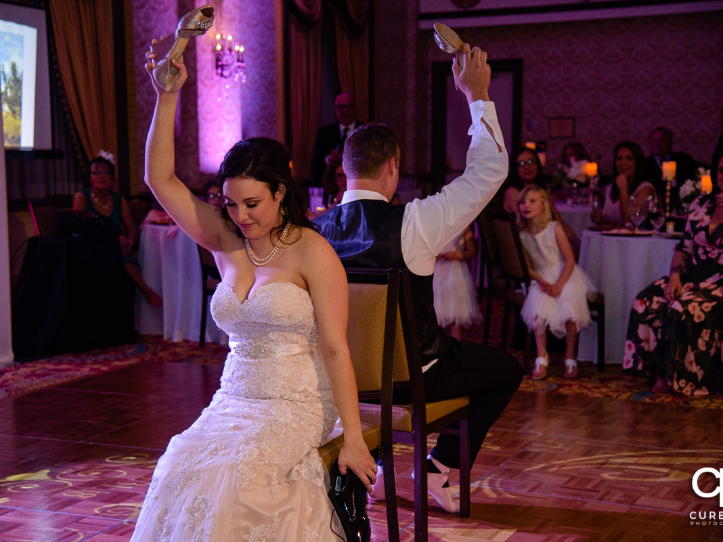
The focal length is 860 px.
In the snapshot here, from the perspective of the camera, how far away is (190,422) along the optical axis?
4195 mm

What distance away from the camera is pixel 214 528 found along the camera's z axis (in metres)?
1.94

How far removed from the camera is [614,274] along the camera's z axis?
17.7 feet

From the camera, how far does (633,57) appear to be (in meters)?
10.7

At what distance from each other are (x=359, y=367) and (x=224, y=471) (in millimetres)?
571

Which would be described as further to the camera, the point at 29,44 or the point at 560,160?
the point at 560,160

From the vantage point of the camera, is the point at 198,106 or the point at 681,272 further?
the point at 198,106

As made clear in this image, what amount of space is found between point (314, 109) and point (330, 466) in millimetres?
7694

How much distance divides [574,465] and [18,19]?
234 inches

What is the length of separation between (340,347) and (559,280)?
325 centimetres

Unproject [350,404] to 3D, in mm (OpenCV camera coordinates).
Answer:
(-28, 338, 2172)

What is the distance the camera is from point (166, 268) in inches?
249

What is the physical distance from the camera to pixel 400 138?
37.6 feet

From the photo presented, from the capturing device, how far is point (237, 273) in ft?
7.79

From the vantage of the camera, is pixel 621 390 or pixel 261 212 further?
pixel 621 390

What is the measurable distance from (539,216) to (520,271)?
0.38 metres

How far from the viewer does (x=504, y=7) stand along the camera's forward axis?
10938 mm

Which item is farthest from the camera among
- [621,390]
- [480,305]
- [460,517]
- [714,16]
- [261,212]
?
[714,16]

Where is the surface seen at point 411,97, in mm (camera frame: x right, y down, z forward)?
(663, -2277, 11320)

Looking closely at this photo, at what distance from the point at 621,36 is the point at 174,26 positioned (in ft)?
18.7

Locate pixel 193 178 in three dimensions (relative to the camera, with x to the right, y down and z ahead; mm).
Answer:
(-1629, -901, 8375)

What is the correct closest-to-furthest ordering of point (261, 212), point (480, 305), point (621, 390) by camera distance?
point (261, 212), point (621, 390), point (480, 305)

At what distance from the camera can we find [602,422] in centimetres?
420
